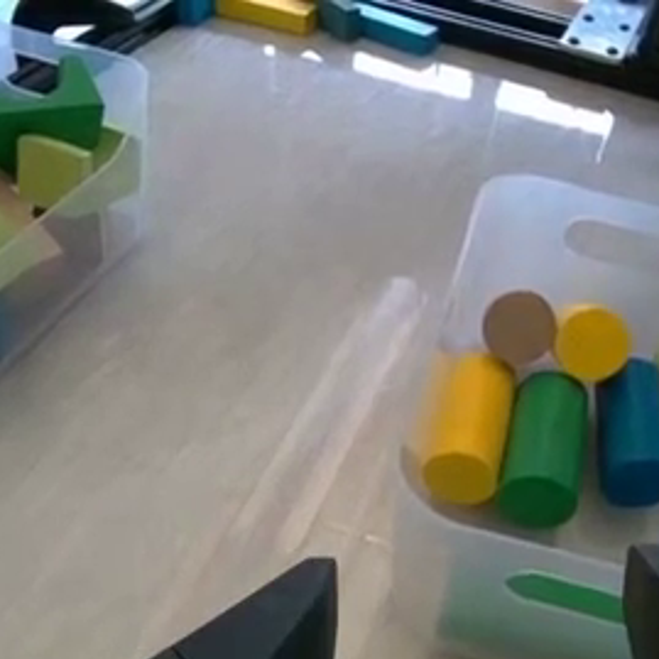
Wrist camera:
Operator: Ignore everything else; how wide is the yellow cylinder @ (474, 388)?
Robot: 3.1 centimeters
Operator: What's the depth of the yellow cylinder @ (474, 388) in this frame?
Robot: 31.9 centimeters
